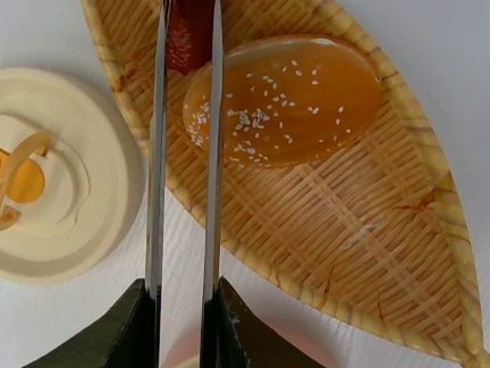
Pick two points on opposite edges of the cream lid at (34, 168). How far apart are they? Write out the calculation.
Actual span ≈ 11.2 cm
Edge pixels: (34, 69), (34, 282)
Span in the image = 282 - 69 = 213 px
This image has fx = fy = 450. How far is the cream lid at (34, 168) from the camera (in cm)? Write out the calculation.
Depth = focal length × actual span / span in the image = 450 × 11.2 / 213 = 23.7 cm
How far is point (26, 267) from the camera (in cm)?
24.8
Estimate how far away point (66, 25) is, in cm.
22.8
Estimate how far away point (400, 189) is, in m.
0.20
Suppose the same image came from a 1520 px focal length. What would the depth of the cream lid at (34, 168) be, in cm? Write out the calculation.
Depth = focal length × actual span / span in the image = 1520 × 11.2 / 213 = 79.9 cm
